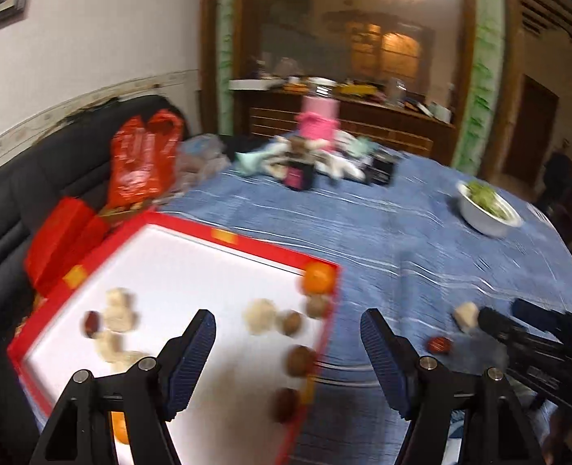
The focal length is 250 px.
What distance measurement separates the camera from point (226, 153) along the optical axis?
1117mm

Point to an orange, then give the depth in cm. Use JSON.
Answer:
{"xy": [320, 278], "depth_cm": 22.8}

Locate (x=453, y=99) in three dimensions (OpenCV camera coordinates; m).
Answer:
(0.849, -0.697, 0.949)

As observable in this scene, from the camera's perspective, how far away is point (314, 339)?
20.5 cm

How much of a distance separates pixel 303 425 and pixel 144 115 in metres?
1.376

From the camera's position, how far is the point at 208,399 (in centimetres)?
15.2

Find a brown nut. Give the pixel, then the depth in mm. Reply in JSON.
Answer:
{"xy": [301, 360], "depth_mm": 169}

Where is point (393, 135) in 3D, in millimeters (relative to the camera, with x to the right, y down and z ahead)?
(519, -475, 1084)

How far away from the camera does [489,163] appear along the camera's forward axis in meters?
0.980

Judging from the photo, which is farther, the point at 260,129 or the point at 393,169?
the point at 260,129

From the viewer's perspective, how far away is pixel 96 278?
0.227 meters

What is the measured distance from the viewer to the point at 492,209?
1.130 feet

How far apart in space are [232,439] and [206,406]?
32 millimetres

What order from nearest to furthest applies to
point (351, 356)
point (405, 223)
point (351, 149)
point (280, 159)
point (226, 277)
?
point (351, 356) → point (226, 277) → point (405, 223) → point (280, 159) → point (351, 149)

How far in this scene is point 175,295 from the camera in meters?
0.229

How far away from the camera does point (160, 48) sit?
1128 millimetres

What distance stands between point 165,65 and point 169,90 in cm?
18.5

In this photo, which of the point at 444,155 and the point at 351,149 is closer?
the point at 351,149

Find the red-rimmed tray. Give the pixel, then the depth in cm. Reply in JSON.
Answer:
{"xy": [259, 255], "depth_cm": 27.6}

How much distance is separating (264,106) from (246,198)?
1.085 metres
